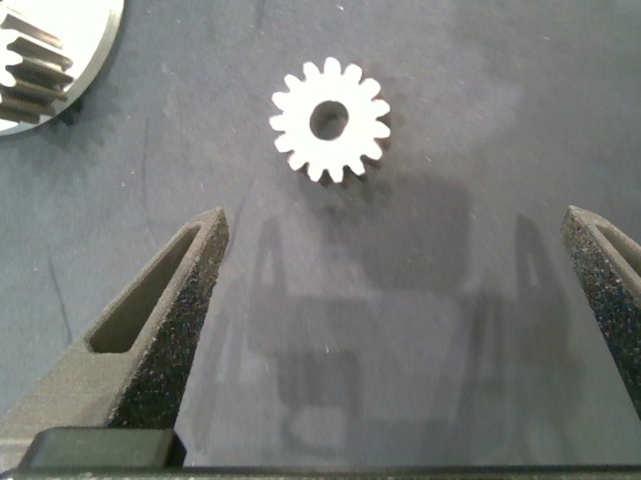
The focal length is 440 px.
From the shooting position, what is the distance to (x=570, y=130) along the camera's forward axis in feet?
0.520

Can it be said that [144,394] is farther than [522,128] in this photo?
No

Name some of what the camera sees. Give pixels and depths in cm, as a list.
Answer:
- gear [330, 123]: 16.1 cm
- disc [80, 54]: 18.6 cm

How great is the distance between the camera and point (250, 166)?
18.4cm

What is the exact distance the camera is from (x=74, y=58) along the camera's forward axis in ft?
0.610

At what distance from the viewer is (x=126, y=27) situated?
18.9 cm

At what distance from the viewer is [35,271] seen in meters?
0.207

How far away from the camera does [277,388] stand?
19.0 centimetres

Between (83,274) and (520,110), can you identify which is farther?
(83,274)

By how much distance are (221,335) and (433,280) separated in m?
0.094

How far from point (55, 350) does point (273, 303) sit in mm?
106

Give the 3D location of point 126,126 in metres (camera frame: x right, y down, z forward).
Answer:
(-0.083, -0.049, 0.192)

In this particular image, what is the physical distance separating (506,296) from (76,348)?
5.80 inches

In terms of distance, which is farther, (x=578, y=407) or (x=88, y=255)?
(x=88, y=255)

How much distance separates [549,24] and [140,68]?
0.544ft

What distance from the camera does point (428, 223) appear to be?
6.76 inches

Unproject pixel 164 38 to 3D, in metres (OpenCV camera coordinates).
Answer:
(-0.065, -0.085, 0.186)

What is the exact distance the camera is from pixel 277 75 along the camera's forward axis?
0.178 m
